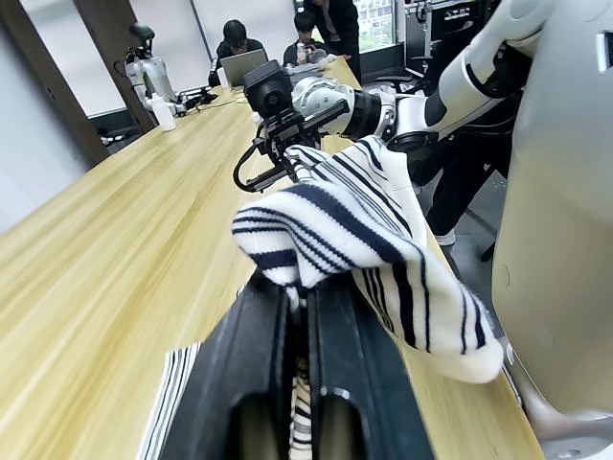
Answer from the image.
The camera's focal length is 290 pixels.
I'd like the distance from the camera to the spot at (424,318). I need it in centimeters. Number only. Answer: 7.4
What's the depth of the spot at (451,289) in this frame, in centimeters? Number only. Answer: 7.1
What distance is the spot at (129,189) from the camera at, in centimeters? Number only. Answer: 95.1
